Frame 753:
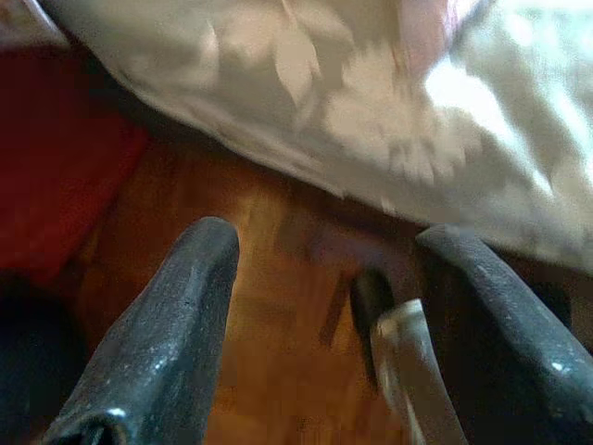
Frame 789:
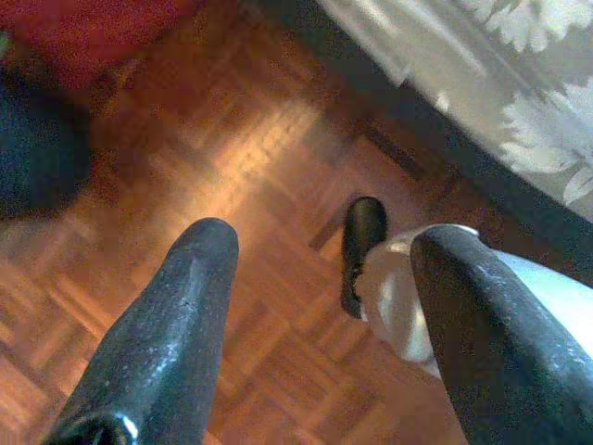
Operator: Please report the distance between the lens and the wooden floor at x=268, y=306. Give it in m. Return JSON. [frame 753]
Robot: {"estimate_m": 0.639}
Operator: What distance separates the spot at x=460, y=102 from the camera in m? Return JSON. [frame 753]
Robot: {"estimate_m": 0.231}
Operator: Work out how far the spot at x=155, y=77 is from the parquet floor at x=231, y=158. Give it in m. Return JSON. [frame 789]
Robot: {"estimate_m": 0.196}
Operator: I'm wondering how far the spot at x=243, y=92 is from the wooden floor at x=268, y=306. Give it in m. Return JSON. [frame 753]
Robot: {"estimate_m": 0.442}
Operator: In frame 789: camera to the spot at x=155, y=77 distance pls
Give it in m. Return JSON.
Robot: {"estimate_m": 0.636}
